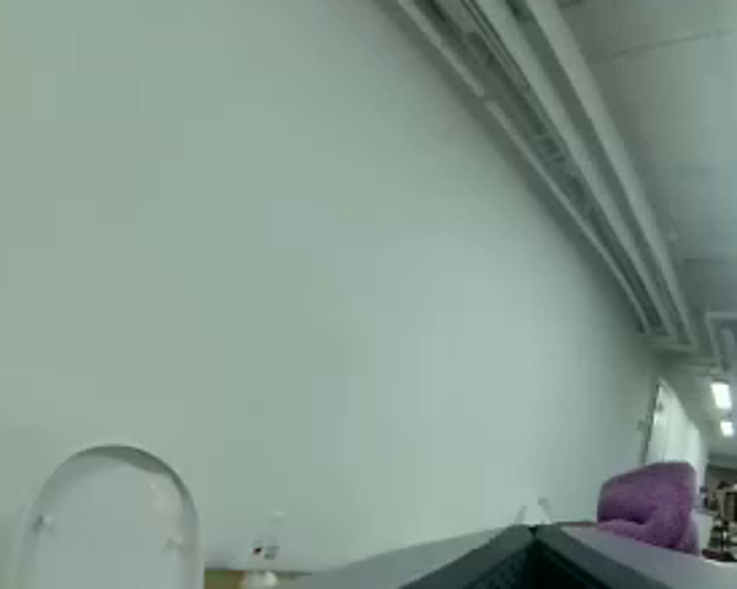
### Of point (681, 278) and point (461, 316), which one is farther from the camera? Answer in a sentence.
Measured from the camera, the farther of point (461, 316) and point (681, 278) is point (681, 278).

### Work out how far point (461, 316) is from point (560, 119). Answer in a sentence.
A string stretched from point (461, 316) to point (560, 119) would measure 0.90 m.

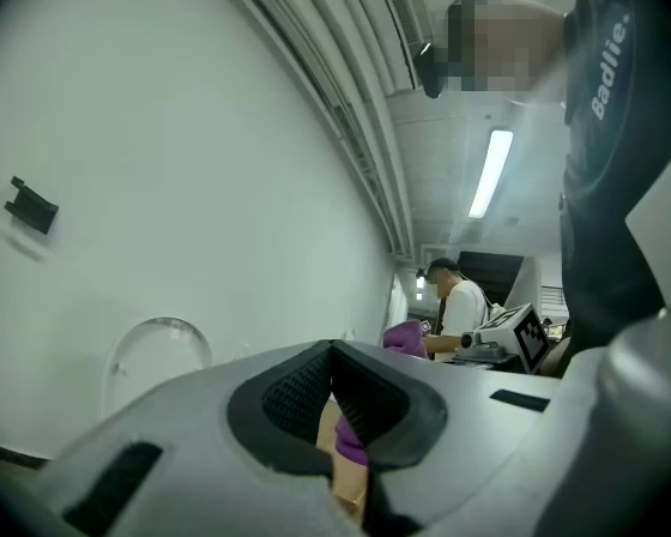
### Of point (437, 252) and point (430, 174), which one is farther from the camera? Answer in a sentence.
Measured from the camera, the farther of point (430, 174) and point (437, 252) is point (437, 252).

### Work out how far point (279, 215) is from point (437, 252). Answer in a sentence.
A string stretched from point (279, 215) to point (437, 252) would measure 2.91 m.

